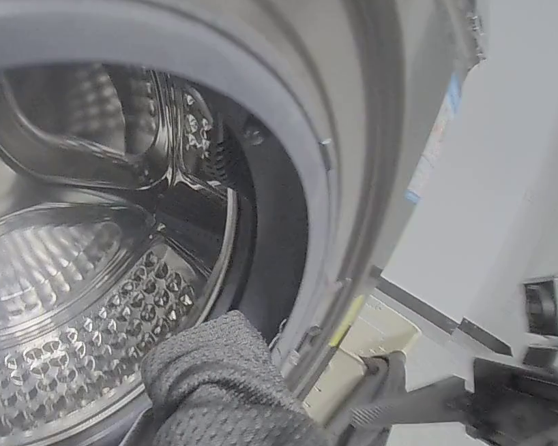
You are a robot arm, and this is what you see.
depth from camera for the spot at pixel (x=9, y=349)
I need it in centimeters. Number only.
36.0

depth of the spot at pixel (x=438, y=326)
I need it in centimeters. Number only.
232.8

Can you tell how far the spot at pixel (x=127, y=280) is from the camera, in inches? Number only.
18.7

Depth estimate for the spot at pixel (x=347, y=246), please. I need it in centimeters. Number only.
27.2

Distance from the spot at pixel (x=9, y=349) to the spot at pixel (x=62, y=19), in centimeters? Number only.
47.4

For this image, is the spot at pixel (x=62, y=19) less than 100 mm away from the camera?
yes

